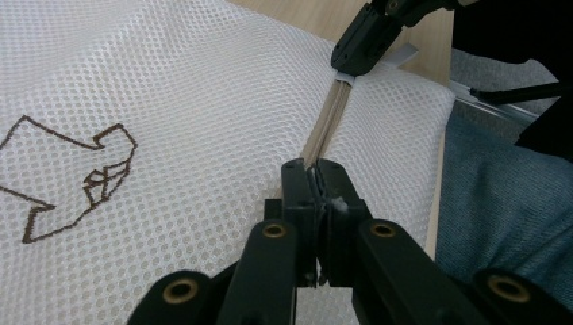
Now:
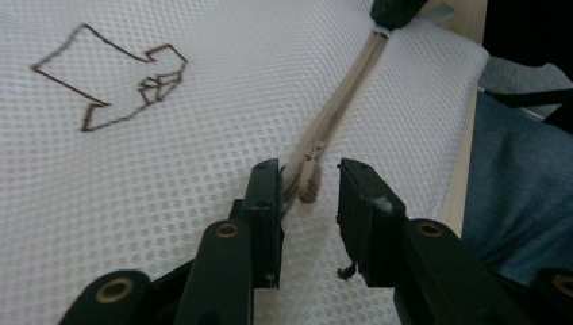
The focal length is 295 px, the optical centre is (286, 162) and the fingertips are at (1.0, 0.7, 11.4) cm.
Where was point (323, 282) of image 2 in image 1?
out of view
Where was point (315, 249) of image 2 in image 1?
out of view
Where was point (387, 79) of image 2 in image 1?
[355, 130]
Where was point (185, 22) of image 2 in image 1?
[136, 94]
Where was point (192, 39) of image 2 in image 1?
[144, 115]
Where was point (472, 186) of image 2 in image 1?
[451, 217]
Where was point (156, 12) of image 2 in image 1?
[103, 90]
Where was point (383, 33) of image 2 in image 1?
[346, 80]
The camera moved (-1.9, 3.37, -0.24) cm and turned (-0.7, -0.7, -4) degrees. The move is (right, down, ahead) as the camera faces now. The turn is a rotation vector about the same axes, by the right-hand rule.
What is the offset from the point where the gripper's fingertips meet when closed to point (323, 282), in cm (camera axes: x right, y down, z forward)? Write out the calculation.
Match in image 1: out of view, so can't triangulate
Depth ≈ 11.7 cm
Right of the camera = (x − centre x) × depth ÷ focal length = (323 − 286) × 11.7 ÷ 295 = 1.5 cm
Down from the camera = (y − centre y) × depth ÷ focal length = (282 − 162) × 11.7 ÷ 295 = 4.8 cm
Offset = (right, down, depth) − fingertips = (1.5, 4.8, 11.7) − (1.0, 0.7, 11.4) = (0.5, 4.1, 0.3) cm
Between the fingers? no
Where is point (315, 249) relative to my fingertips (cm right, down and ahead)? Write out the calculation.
Match in image 1: out of view, so can't triangulate
Depth ≈ 11.0 cm
Right of the camera = (x − centre x) × depth ÷ focal length = (315 − 286) × 11.0 ÷ 295 = 1.1 cm
Down from the camera = (y − centre y) × depth ÷ focal length = (249 − 162) × 11.0 ÷ 295 = 3.2 cm
Offset = (right, down, depth) − fingertips = (1.1, 3.2, 11.0) − (1.0, 0.7, 11.4) = (0.1, 2.5, -0.4) cm
Between the fingers? no
